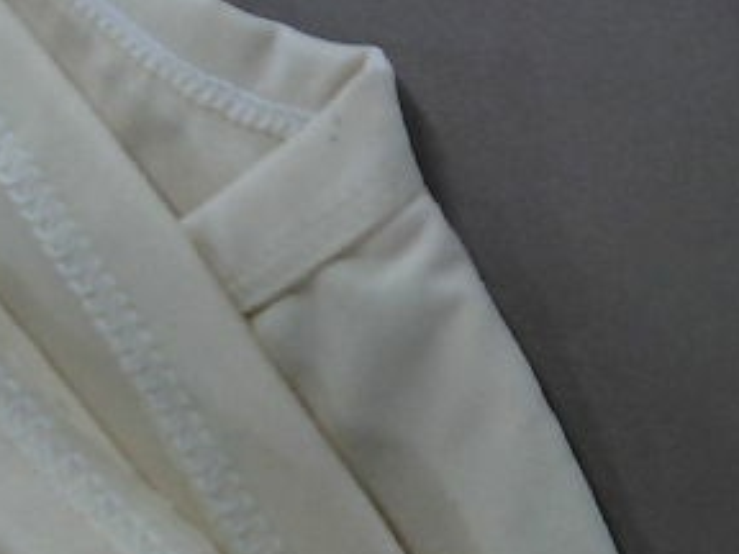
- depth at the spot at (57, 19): 19.2 cm.
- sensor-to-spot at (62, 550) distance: 18.0 cm.
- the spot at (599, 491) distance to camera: 16.7 cm.
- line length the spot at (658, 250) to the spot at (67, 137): 9.2 cm.
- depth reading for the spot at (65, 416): 18.3 cm.
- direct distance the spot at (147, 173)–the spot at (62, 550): 5.8 cm.
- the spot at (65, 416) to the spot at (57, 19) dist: 6.3 cm.
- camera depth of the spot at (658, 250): 16.5 cm.
